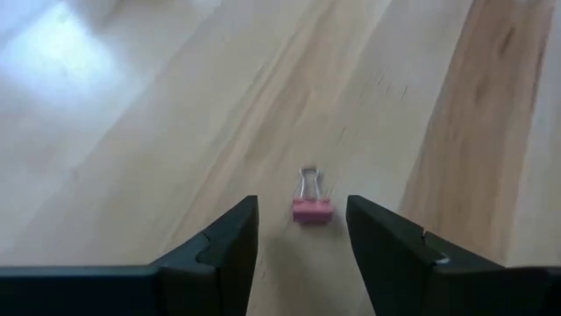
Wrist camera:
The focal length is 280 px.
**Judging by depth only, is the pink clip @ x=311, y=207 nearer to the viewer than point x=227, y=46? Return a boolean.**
true

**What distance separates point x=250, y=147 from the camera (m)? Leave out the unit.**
0.13

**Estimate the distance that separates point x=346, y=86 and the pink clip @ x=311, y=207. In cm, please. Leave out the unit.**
7

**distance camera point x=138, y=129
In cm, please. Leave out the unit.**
14

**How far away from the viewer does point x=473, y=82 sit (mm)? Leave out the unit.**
146

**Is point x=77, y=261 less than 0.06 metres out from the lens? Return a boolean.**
false

